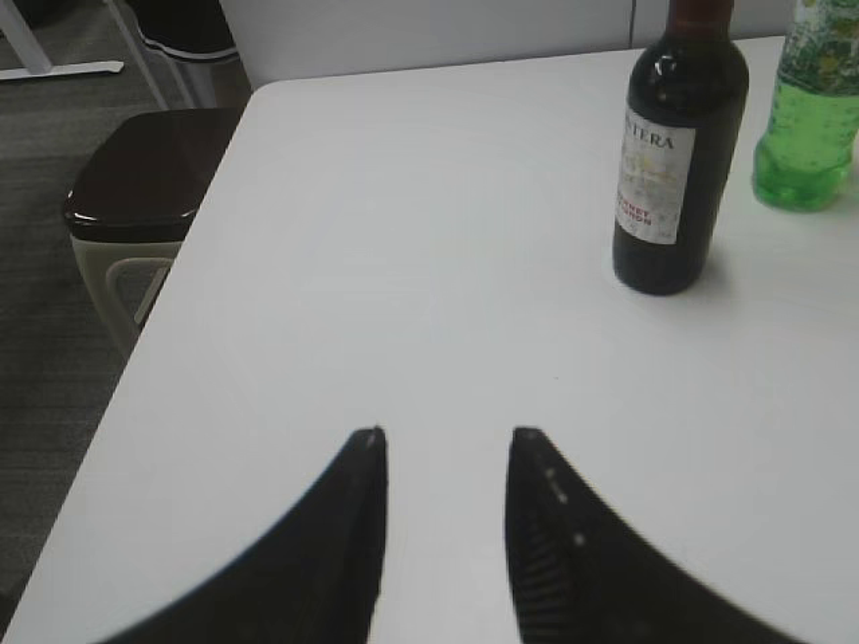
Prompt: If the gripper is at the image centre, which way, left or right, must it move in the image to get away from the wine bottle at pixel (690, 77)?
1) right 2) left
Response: 2)

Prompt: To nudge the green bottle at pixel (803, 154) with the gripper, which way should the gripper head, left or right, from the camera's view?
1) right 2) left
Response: 1)

